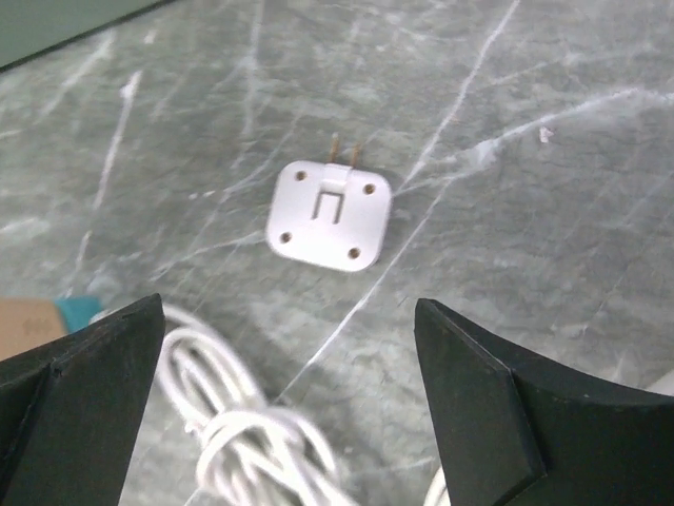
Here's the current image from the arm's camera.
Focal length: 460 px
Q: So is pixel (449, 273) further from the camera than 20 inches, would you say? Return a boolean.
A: False
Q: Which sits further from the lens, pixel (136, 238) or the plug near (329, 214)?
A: Pixel (136, 238).
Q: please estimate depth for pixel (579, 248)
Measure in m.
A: Around 0.244 metres.
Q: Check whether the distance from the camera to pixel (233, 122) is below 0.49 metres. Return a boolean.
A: True
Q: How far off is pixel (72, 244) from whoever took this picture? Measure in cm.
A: Around 30.3 centimetres.
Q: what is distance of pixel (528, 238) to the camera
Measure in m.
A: Around 0.249 metres.
